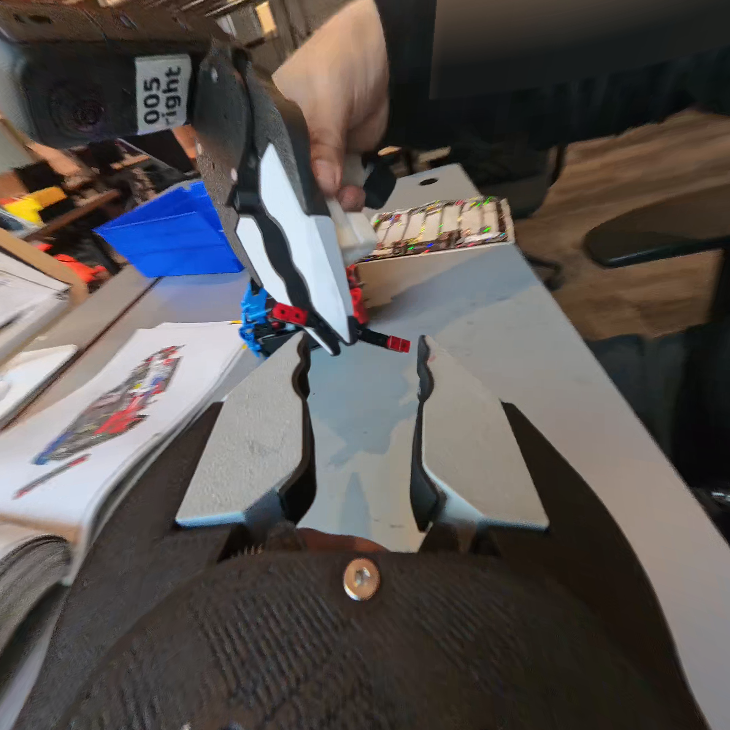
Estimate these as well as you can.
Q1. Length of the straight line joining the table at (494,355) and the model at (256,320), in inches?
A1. 8.6

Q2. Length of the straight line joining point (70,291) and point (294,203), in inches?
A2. 18.7

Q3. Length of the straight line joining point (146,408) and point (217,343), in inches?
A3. 3.9

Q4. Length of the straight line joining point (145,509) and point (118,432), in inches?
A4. 10.2

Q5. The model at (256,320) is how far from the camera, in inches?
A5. 11.8

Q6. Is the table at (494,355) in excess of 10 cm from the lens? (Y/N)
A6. Y.

